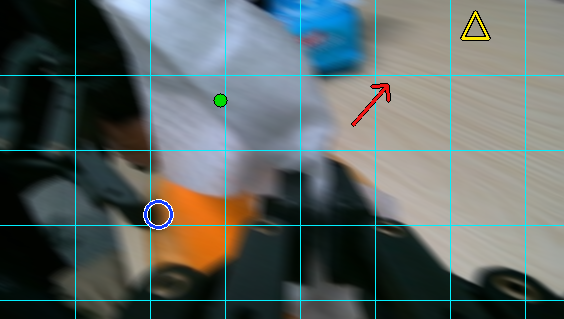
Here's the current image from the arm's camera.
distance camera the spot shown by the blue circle 14.0 centimeters
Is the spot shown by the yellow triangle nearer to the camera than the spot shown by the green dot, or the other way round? the spot shown by the green dot
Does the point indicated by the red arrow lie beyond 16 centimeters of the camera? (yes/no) yes
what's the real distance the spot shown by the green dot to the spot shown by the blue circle 8.8 centimeters
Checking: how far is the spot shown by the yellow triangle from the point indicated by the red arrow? 17.3 centimeters
